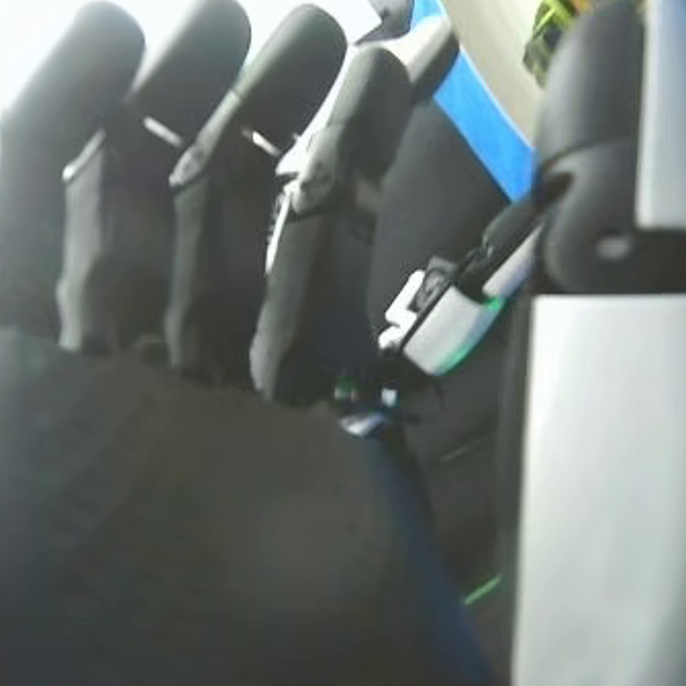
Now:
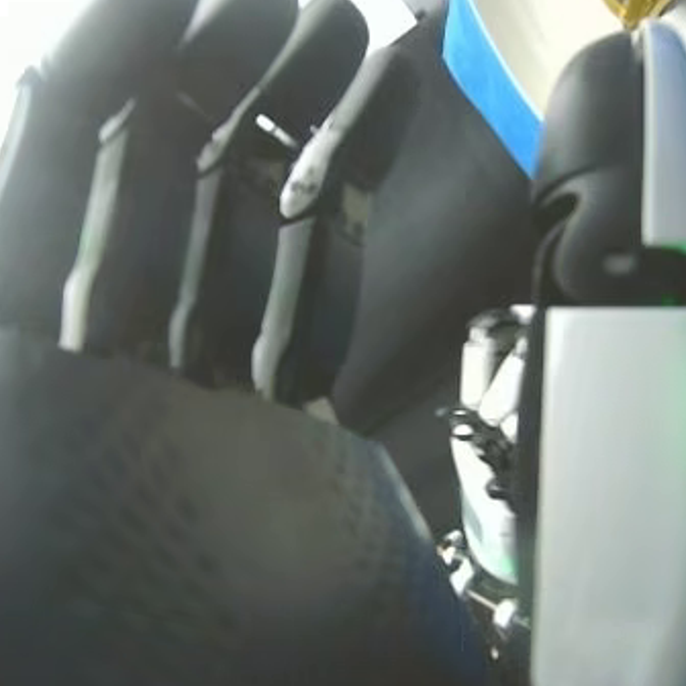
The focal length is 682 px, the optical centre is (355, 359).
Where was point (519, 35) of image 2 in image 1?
[488, 38]
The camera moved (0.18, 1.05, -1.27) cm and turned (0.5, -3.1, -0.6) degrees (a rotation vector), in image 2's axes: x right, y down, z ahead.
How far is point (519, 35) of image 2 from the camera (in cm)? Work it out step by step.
Same point in image 1: (488, 38)
Lens distortion: small
Without the rotation = (488, 38) rotated by (-0.5, 3.1, 0.6) degrees = (529, 43)
Shift in x = 529 − 519 = 10 px
Pixels from centre = 529 − 355 = 174 px
Depth = (focal length × move right − pixels from centre × move ahead) ÷ shift = (682 × 0.18 − 174 × (-1.27)) ÷ 10 = (122.76 − (-220.98)) ÷ 10 = 343.74 ÷ 10 = 34.4 cm
